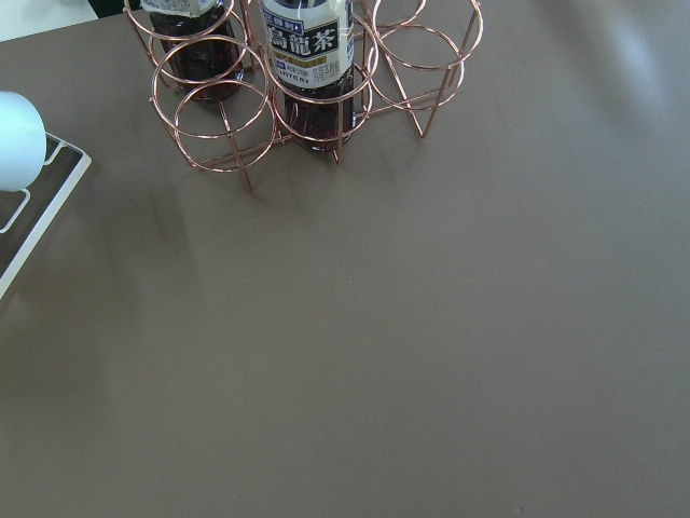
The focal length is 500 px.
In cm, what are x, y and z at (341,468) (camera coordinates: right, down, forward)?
(-0.4, 17.2, 41.7)

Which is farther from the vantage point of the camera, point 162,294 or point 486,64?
point 486,64

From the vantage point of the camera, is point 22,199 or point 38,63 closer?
point 22,199

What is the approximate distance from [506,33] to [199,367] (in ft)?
1.483

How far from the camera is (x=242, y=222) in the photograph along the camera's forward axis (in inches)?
18.35

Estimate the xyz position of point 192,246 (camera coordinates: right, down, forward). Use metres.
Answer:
(-0.140, -0.014, 0.459)

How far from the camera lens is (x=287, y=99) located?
1.429 feet

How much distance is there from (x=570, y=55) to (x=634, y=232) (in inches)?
7.75

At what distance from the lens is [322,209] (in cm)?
47.2

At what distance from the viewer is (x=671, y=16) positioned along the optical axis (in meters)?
0.538

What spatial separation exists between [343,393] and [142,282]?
0.204 meters

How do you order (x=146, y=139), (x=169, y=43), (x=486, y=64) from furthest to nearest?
(x=486, y=64) → (x=146, y=139) → (x=169, y=43)

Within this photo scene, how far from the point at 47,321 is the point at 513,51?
520 millimetres

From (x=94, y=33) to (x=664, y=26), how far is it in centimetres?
59.9

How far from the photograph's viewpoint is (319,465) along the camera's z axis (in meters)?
0.417

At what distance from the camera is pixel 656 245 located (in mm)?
474

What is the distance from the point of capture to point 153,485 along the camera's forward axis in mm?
409

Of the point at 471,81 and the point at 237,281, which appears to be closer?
the point at 237,281

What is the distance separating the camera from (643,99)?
0.512 metres

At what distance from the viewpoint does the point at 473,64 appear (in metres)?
0.516

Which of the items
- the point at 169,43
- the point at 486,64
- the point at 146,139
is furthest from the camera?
the point at 486,64

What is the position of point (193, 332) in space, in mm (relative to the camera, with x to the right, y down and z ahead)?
(-133, 62, 440)

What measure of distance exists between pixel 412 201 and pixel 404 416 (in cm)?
19.6
